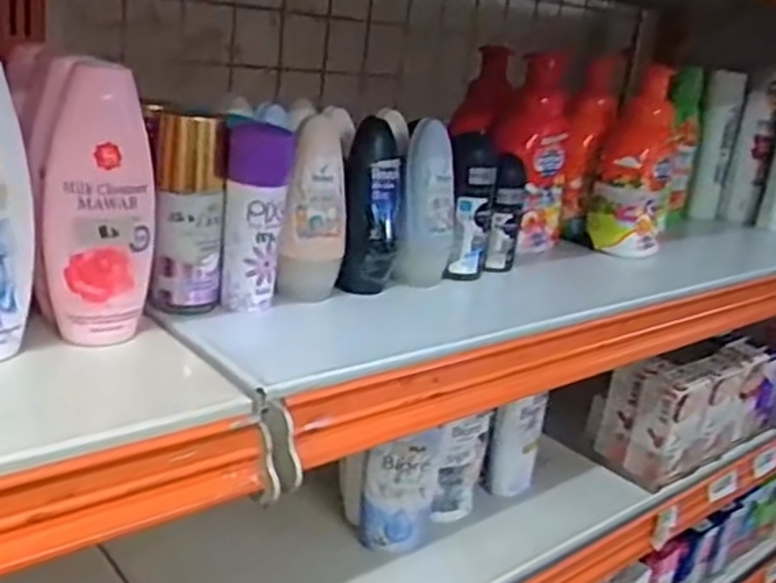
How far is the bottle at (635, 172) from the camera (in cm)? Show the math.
Opposite edges: (656, 63), (617, 256)
True span ≈ 17.2 cm
Span in pixels = √((656 − 617)² + (256 − 63)²) = 197 px
Focal length ≈ 790 px
Depth = focal length × true span ÷ span in pixels = 790 × 17.2 ÷ 197 = 69.0 cm
